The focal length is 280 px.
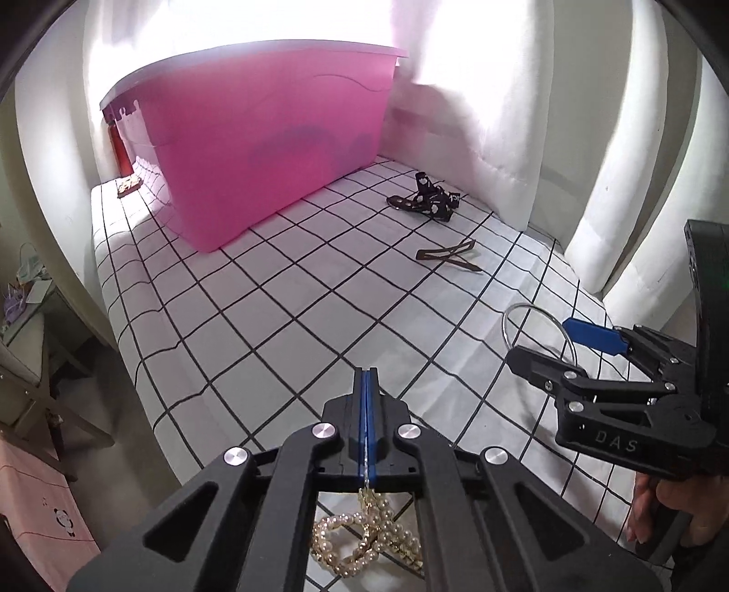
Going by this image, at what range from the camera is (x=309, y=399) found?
6.45 inches

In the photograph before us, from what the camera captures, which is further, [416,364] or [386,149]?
[386,149]

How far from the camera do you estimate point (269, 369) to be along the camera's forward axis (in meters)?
0.17

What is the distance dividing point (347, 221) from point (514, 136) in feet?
0.69

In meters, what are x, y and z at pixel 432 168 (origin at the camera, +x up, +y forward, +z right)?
(0.208, 0.384, 0.104)

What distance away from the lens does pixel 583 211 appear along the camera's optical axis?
0.839ft

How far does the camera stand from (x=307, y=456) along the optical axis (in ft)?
0.22

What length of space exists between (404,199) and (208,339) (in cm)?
26.0

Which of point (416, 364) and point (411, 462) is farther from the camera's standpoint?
point (416, 364)

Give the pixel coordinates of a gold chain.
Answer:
[365, 538]

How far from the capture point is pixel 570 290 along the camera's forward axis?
24.9 cm

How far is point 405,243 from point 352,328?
0.375 ft

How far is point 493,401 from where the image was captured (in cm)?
17.0

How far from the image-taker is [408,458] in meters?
0.07

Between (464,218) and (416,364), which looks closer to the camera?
(416,364)

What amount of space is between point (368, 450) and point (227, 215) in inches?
9.47

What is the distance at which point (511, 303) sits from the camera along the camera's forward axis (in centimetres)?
22.9

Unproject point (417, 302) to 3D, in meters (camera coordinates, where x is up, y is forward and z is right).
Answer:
(0.002, 0.220, 0.041)
